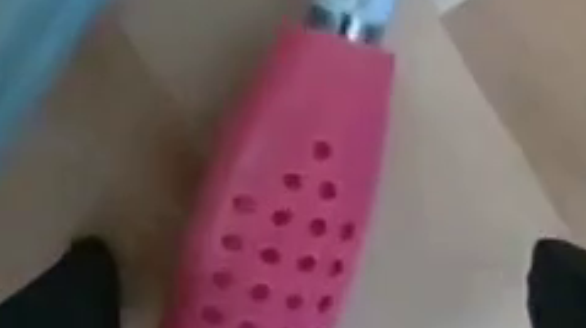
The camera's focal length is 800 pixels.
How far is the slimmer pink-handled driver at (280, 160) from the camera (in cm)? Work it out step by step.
True span ≈ 2.1 cm
Edge pixels: (224, 142), (372, 191)
Span in the image = √((372 - 224)² + (191 - 142)²) = 156 px
Distance = focal length × true span / span in the image = 800 × 2.1 / 156 = 10.8 cm
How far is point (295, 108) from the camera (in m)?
0.10
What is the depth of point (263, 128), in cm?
10.4
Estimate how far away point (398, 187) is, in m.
0.12
